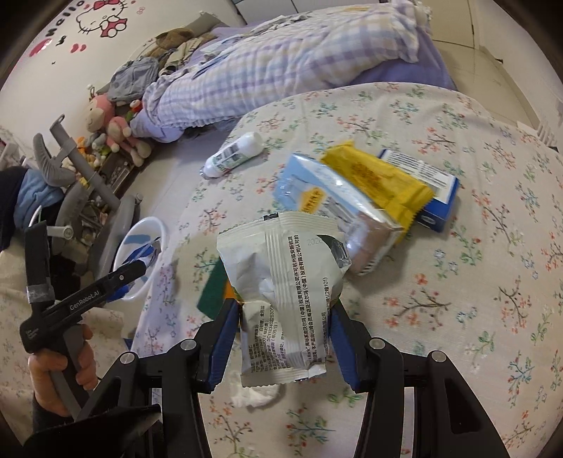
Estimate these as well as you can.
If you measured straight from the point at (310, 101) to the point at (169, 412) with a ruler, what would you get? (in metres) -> It comes to 0.407 m.
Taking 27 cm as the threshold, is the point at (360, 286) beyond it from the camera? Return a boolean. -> false
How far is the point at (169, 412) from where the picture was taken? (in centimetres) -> It's about 4.2 cm away.
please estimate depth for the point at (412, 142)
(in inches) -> The camera is 8.4 in from the point at (412, 142).
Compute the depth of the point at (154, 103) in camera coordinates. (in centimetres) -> The point at (154, 103) sits about 73.3 cm away.
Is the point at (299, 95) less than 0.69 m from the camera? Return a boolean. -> true
